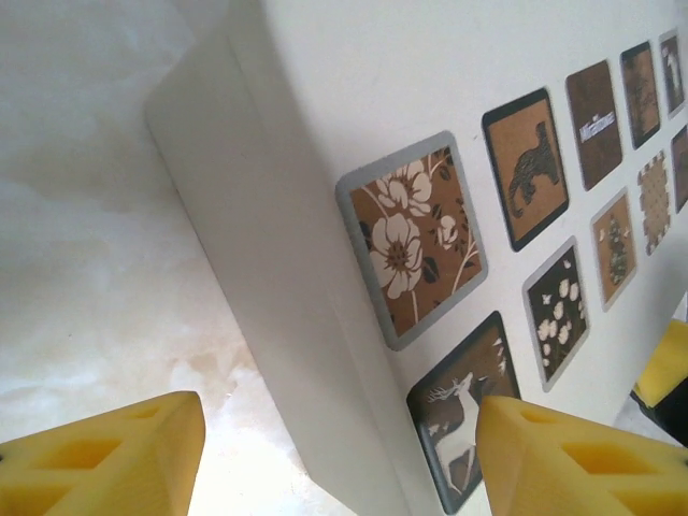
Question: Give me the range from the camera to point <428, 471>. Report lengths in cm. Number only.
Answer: 9.9

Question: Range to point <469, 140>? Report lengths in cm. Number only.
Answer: 10.4

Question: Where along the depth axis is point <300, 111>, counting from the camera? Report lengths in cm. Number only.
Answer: 7.6

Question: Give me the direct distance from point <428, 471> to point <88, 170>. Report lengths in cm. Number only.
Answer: 12.7

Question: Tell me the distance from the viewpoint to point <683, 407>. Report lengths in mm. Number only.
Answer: 249

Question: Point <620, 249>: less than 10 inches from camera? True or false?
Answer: true

